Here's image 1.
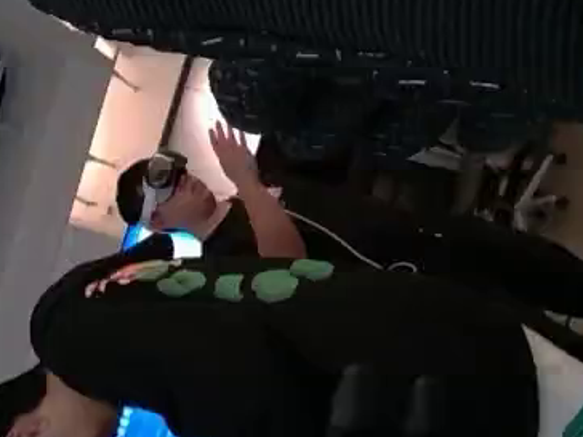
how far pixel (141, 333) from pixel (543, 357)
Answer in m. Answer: 0.447
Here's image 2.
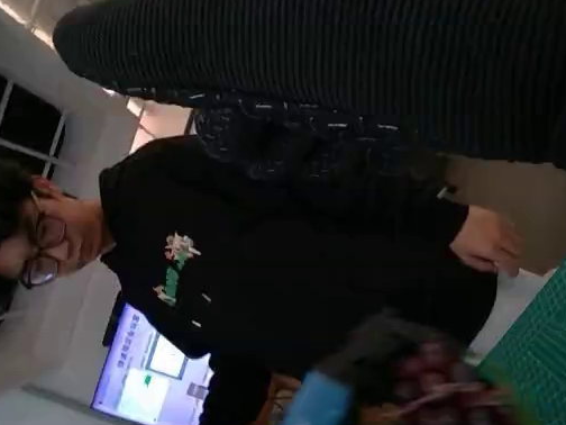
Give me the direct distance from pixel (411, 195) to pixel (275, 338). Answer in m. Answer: 0.270
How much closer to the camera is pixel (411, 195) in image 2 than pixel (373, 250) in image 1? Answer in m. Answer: 0.668
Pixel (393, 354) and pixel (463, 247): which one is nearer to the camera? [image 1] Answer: pixel (393, 354)
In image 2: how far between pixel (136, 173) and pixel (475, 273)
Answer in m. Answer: 0.503
